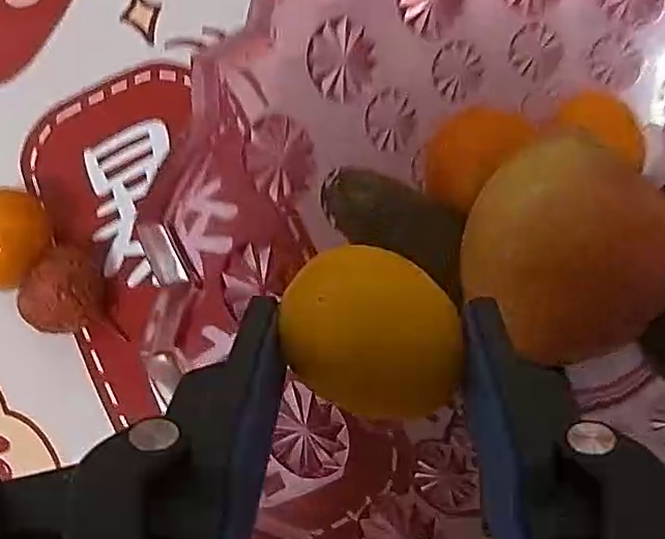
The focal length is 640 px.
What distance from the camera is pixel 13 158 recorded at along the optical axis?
0.812ft

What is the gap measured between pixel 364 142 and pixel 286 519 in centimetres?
12.7

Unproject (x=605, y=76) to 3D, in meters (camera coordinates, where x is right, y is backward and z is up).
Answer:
(0.109, -0.228, 0.074)

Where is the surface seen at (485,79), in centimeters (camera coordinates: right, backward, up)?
(5.8, -22.8, 7.1)

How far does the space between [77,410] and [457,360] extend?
6.34 inches

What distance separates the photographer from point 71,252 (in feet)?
0.706

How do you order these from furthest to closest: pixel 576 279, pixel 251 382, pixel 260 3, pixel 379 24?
pixel 379 24 > pixel 260 3 > pixel 576 279 > pixel 251 382

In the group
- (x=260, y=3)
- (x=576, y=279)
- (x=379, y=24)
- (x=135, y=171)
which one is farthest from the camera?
(x=135, y=171)

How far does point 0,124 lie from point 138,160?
73mm

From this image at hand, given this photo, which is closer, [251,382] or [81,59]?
[251,382]

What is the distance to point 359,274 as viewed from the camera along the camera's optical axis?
0.361 ft

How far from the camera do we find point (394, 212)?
7.59 inches

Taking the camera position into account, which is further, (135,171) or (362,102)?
(135,171)

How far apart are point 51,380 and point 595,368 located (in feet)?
0.651

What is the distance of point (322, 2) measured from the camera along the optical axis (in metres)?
0.195

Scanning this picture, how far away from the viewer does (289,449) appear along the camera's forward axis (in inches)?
6.54

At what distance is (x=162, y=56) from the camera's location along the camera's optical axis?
26.0 cm

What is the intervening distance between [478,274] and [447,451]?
6.6 centimetres

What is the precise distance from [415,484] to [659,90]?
0.176 m

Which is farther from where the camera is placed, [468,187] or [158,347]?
[468,187]

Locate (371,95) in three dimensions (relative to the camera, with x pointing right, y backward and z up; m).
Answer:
(0.013, -0.214, 0.060)

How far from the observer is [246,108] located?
0.607 ft

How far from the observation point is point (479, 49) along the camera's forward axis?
22.4cm
